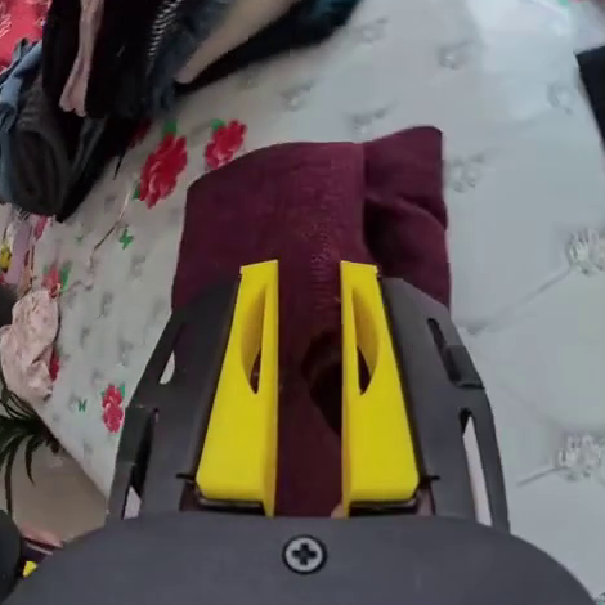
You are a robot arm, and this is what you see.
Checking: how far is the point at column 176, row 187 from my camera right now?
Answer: Estimated at 61.4 cm.
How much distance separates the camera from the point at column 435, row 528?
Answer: It's about 5.1 cm away.
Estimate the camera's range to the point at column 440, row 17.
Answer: About 35.2 cm.
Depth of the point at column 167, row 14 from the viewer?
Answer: About 41.9 cm.
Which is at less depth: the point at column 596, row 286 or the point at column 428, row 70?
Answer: The point at column 596, row 286.
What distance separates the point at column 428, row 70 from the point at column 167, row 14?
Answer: Somewhere around 40.1 cm.
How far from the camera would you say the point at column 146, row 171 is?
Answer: Its depth is about 70.3 cm.
